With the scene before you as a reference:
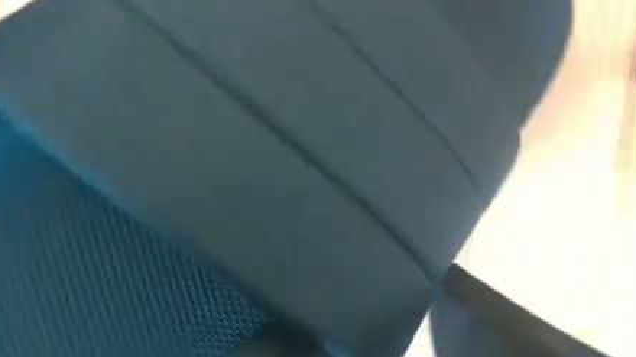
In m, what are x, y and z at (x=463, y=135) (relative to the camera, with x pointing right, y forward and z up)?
(0.029, 0.093, 0.009)

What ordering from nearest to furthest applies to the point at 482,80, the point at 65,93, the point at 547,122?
the point at 65,93, the point at 482,80, the point at 547,122

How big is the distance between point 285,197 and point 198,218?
0.045 feet

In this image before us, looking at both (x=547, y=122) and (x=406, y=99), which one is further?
(x=547, y=122)

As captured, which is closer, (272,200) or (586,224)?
(272,200)

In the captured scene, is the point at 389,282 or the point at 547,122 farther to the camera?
the point at 547,122

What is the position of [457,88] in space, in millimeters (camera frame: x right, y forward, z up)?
(28, 93, 18)

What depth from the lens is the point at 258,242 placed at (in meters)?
0.076

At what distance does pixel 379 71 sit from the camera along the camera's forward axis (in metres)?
0.087

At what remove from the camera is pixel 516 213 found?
15.5 cm

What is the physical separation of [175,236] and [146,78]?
0.025 m

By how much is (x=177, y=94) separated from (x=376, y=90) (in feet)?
0.111

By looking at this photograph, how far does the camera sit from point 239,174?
77 millimetres

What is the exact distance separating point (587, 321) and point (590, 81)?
8.5cm

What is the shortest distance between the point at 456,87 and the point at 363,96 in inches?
0.84

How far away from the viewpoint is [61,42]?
7.6cm

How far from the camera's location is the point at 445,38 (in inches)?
3.70

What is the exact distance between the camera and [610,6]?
158mm

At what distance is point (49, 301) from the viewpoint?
0.083 m

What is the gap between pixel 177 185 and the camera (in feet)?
0.244

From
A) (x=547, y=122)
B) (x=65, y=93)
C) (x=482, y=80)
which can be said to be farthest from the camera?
(x=547, y=122)

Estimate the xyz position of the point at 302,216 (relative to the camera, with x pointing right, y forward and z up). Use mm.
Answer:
(-2, 78, -6)

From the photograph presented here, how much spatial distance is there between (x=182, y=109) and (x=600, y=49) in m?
0.148
